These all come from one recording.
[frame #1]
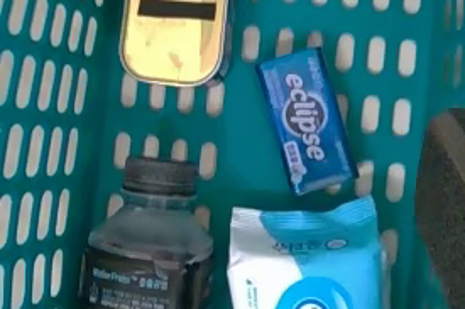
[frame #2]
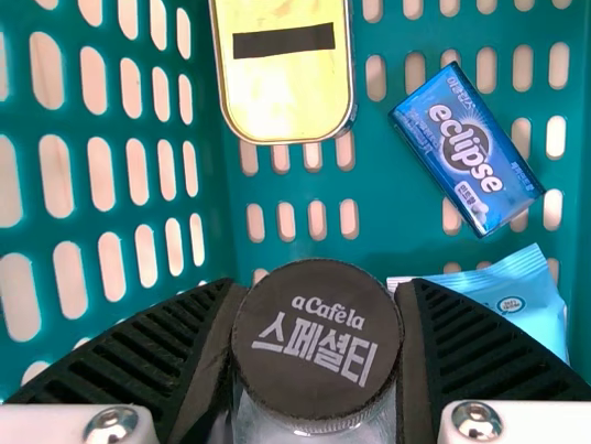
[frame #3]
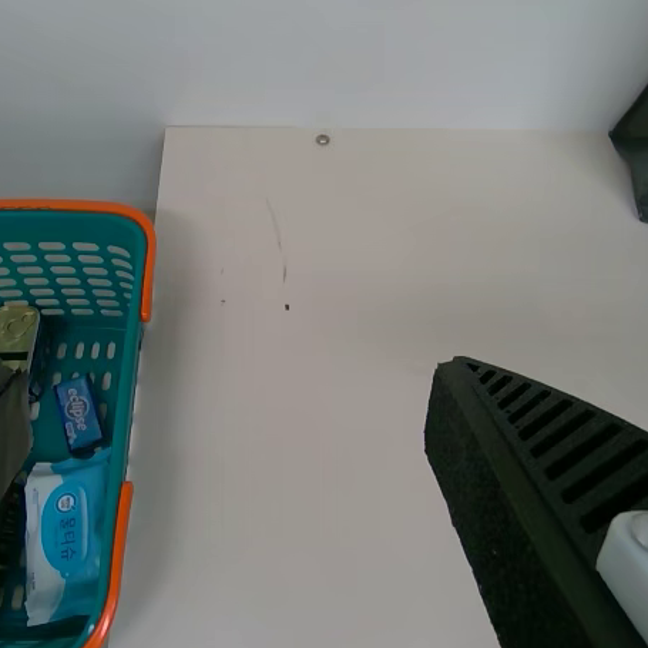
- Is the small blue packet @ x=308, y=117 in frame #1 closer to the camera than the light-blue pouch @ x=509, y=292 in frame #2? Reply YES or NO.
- NO.
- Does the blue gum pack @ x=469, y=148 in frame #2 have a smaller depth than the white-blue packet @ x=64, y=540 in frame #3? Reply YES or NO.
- YES.
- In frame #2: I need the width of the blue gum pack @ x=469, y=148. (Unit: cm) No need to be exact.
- 4 cm.
